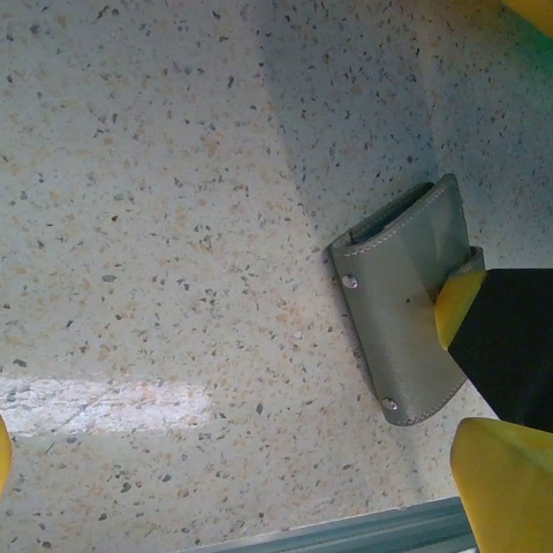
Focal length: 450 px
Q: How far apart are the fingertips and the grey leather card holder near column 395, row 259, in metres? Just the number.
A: 0.129
